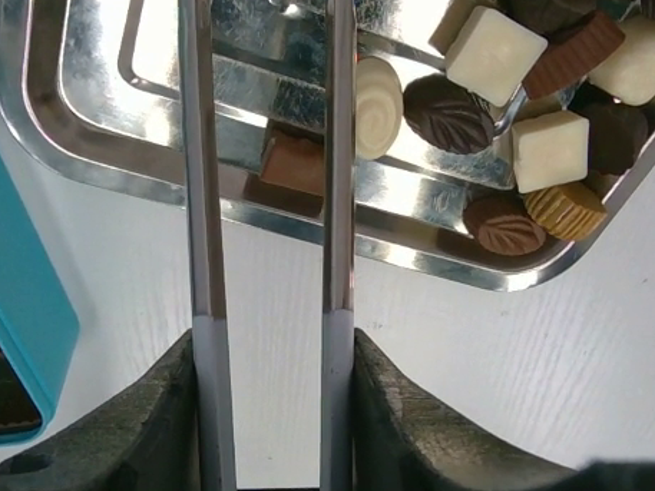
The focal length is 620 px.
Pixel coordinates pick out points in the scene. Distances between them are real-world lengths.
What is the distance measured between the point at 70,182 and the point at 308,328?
0.445 feet

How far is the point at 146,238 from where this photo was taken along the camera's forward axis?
0.905 ft

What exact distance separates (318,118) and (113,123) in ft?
0.27

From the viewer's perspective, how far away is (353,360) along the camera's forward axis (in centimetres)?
11.7

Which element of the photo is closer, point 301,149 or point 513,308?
point 301,149

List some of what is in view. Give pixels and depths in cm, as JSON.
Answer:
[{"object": "tray", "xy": [96, 59], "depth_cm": 22.7}]

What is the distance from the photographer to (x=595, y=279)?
0.32 meters

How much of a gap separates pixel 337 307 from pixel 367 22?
0.469 feet

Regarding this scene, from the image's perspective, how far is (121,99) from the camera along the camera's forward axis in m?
0.24

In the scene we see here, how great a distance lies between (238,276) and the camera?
0.29m

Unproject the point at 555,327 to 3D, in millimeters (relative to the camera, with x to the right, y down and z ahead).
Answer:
(119, 43, 333)

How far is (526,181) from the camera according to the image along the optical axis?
10.05 inches

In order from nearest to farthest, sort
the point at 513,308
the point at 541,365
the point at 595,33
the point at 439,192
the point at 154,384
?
1. the point at 154,384
2. the point at 595,33
3. the point at 439,192
4. the point at 513,308
5. the point at 541,365

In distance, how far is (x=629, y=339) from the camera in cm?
34.4

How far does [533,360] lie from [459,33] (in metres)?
0.19

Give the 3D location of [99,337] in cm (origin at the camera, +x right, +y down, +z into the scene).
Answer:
(-11.7, 4.7, 30.8)

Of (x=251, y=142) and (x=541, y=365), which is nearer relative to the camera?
(x=251, y=142)

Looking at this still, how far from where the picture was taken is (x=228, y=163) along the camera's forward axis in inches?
10.14
